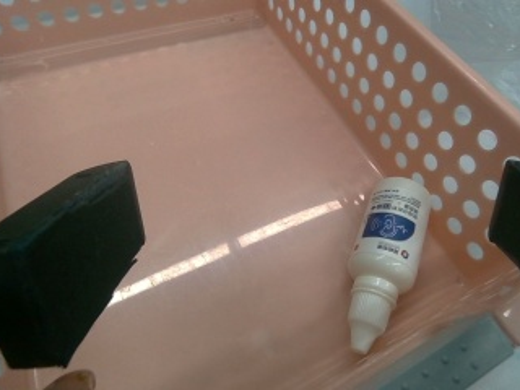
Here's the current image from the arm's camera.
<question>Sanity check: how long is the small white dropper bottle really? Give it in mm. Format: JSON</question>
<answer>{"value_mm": 82}</answer>
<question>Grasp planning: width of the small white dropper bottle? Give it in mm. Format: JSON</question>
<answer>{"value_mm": 29}</answer>
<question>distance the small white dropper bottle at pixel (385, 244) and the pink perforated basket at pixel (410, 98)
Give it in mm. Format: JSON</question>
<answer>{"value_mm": 73}</answer>
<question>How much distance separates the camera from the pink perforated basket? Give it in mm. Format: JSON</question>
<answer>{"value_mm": 171}</answer>
